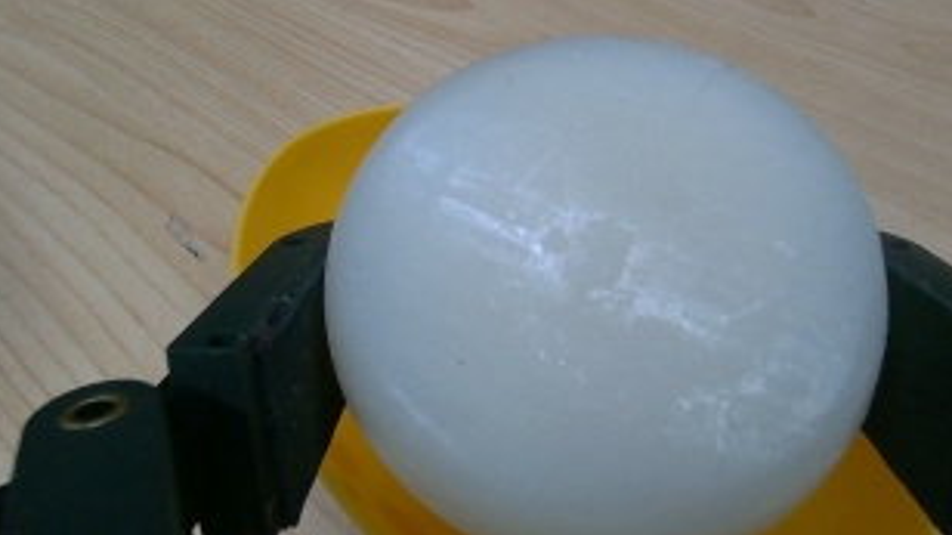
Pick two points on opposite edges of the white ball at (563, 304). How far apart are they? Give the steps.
Physical size ~ 6.2 cm
Endpoints: (329, 304), (885, 304)
Size in the image = 885 - 329 = 556 px
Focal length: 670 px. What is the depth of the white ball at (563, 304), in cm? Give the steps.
Distance = focal length * physical size / size in the image = 670 * 6.2 / 556 = 7.5 cm
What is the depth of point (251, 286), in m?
0.077
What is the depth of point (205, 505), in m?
0.068
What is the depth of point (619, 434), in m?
0.064
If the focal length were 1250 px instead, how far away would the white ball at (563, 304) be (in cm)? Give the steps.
Distance = focal length * physical size / size in the image = 1250 * 6.2 / 556 = 13.9 cm
